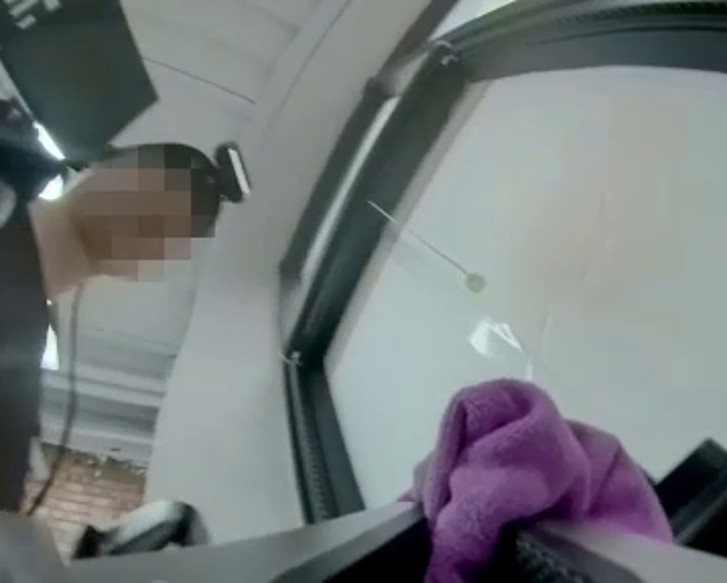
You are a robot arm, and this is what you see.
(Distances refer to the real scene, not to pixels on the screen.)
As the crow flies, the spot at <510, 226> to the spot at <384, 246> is 14.5 inches.
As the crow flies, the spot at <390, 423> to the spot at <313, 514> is 9.1 inches.
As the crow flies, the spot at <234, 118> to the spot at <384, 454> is 65.7 inches.
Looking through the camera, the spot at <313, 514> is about 19.1 inches away.
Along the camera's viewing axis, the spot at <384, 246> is 28.6 inches out.
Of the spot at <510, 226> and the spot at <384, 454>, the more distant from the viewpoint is the spot at <384, 454>.
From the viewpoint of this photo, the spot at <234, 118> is 59.2 inches away.
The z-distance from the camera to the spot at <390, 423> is 19.4 inches.
